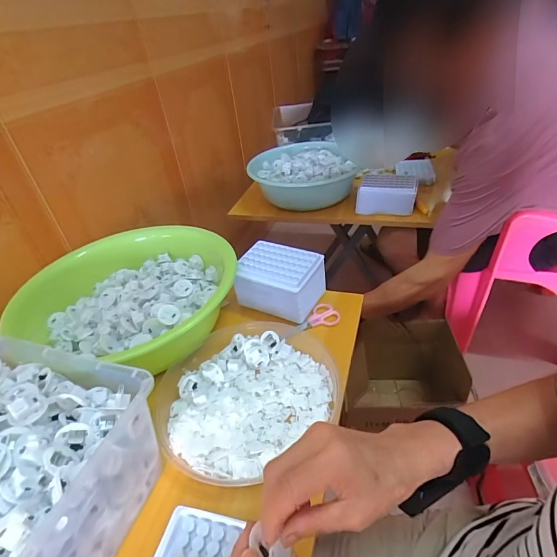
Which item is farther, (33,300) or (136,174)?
(136,174)

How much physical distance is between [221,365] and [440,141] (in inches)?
43.72

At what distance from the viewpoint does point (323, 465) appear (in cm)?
23.5

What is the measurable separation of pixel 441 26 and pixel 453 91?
0.811 feet

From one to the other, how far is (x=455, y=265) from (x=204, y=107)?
2.552 ft

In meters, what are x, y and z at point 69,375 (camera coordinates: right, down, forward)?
(-0.235, 0.109, 0.403)

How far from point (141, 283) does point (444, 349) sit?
2.528ft

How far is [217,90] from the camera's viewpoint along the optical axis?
1043 millimetres

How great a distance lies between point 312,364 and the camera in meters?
0.51

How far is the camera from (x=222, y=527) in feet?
1.12

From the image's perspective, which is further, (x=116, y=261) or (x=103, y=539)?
(x=116, y=261)

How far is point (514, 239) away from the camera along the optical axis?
0.84 metres

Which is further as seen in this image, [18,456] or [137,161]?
[137,161]

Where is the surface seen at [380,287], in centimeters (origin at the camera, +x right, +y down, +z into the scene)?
(22.2, 2.0, 78.1)

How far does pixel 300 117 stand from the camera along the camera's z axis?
1.22m

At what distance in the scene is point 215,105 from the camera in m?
1.05

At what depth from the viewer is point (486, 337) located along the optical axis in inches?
50.50

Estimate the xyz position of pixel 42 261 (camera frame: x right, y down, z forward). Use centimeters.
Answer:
(-44.6, -3.2, 67.7)

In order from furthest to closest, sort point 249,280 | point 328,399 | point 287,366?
point 249,280, point 287,366, point 328,399

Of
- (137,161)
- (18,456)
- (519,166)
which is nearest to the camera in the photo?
(18,456)

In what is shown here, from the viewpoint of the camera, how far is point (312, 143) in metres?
1.02

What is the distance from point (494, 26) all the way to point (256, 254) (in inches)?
38.10

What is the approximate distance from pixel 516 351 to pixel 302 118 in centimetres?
111.3
